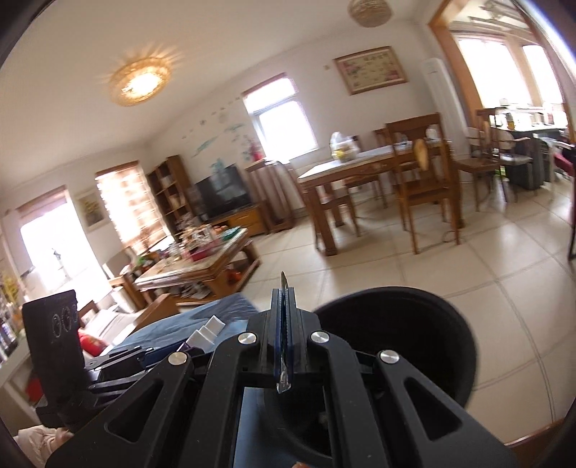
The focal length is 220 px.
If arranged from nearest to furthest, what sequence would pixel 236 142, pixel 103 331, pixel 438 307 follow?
pixel 438 307 → pixel 103 331 → pixel 236 142

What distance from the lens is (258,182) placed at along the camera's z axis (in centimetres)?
327.9

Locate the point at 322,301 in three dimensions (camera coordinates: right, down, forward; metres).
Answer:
(0.274, 0.418, 1.470)

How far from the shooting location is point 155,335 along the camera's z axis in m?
0.44

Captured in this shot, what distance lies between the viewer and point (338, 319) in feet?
1.09

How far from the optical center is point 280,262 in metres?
2.32

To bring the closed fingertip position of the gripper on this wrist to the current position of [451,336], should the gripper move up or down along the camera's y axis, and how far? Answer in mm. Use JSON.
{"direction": "down", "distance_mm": 81}

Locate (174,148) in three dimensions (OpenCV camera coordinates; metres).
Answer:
(-2.164, -1.843, 3.791)

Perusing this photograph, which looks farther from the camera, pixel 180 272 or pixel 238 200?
pixel 238 200

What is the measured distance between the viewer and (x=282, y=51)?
2.53m

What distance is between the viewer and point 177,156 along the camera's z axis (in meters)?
3.79

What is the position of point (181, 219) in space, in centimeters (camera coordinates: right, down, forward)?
(-202.2, -43.4, 411.6)

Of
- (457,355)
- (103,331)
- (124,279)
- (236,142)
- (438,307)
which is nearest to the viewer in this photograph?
(457,355)

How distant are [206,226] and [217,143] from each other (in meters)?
2.04

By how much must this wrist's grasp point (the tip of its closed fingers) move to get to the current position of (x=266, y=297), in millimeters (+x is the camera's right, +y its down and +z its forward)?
(-135, 435, 1667)

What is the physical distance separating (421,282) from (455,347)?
1.20 metres

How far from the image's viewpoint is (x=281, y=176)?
3.35 meters

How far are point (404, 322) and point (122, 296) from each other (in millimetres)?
3403

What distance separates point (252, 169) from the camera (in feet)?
10.09

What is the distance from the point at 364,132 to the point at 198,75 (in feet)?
8.67

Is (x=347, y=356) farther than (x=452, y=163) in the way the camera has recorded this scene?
No

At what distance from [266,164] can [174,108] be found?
2131mm

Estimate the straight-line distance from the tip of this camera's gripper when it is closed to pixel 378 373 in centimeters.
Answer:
7.5

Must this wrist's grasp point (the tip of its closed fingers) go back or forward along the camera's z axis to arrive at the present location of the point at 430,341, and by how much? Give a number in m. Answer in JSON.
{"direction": "forward", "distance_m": 0.105}

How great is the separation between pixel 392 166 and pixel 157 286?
8.311 ft

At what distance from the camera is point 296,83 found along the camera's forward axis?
8.947ft

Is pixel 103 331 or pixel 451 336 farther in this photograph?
pixel 103 331
